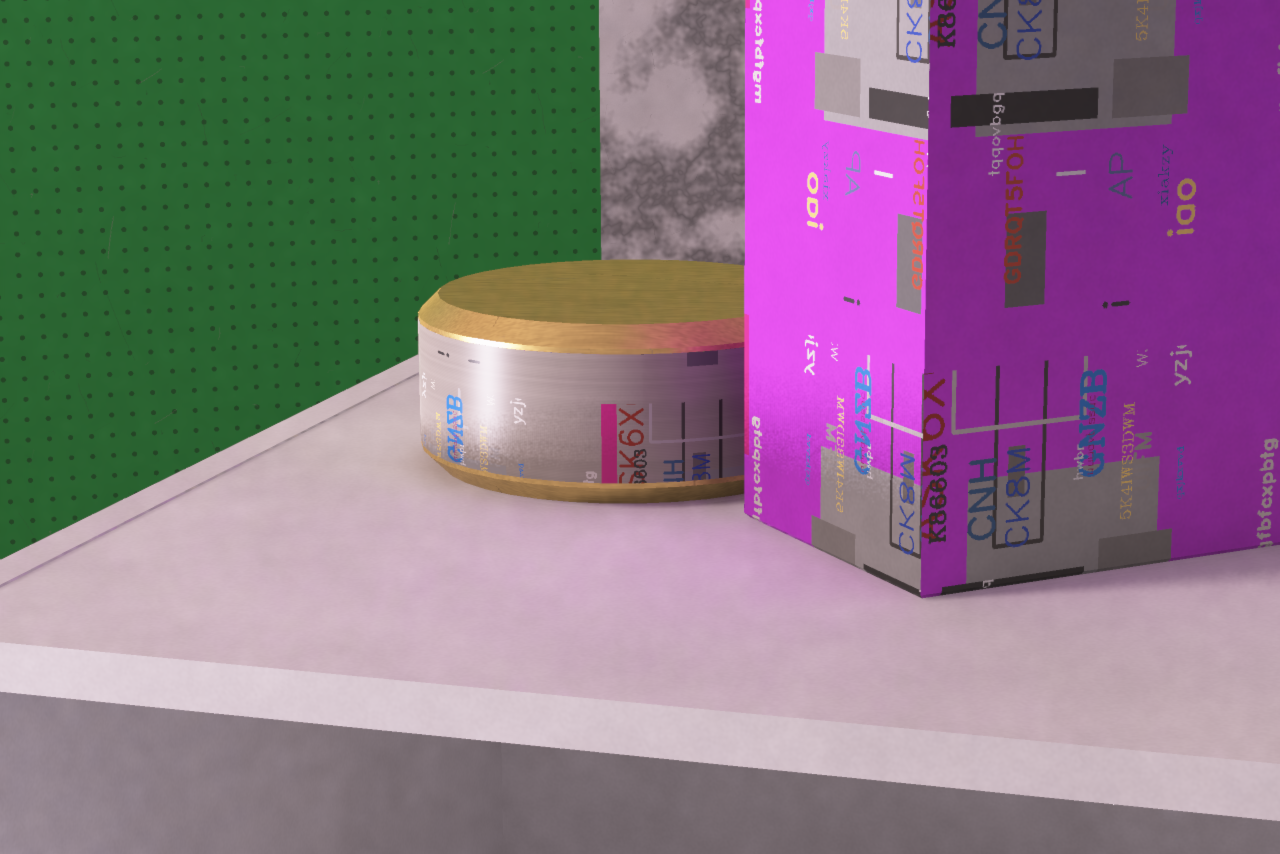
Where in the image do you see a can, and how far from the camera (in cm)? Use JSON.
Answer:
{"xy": [588, 380], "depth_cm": 51.9}

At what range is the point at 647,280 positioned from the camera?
1.864ft

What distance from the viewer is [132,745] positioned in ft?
1.717

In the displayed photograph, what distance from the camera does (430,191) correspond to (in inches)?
124.80

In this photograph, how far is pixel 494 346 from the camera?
1.723ft

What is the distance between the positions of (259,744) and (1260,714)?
9.68 inches

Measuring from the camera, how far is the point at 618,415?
1.705 feet

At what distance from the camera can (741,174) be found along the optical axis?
2.665 m

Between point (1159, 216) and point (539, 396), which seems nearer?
point (1159, 216)

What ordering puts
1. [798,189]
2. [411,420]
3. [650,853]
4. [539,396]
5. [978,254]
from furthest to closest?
[650,853], [411,420], [539,396], [798,189], [978,254]

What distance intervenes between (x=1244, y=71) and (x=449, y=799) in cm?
30.6

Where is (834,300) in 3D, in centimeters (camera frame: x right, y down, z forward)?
(3.4, -2.2, 47.8)

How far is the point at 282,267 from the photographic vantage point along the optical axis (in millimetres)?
3149

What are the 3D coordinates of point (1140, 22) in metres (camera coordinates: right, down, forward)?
(0.084, -0.068, 0.459)

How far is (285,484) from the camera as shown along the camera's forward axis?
0.544 m

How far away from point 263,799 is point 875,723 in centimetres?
21.7

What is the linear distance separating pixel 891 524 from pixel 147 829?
164mm

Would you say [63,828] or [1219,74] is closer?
[1219,74]
